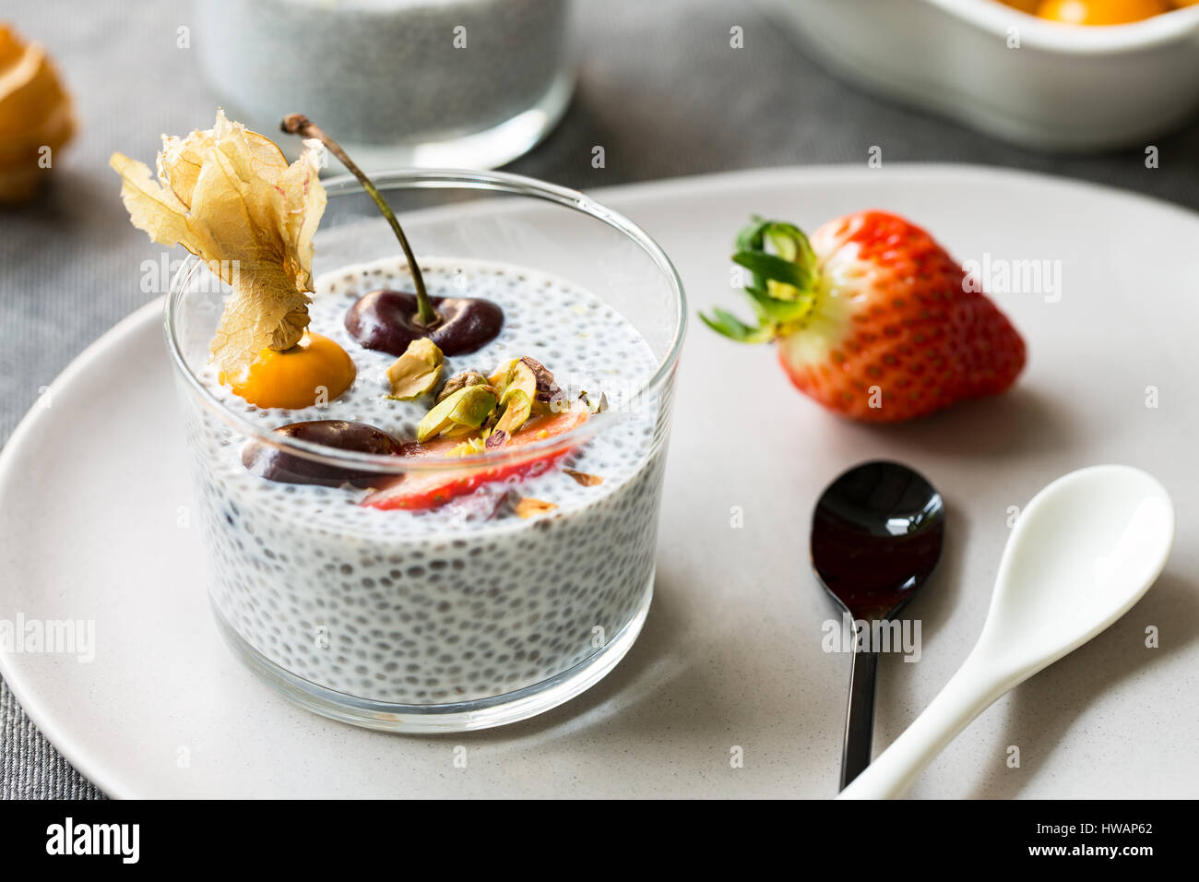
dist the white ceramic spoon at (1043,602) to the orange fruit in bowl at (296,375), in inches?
4.7 in

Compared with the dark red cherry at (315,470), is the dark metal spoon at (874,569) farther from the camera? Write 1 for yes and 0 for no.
1

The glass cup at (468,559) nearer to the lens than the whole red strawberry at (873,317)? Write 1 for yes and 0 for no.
1

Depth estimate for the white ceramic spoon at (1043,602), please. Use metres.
0.314 m

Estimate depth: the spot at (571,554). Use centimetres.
28.5 cm

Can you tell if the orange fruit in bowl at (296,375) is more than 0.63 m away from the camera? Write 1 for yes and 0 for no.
0

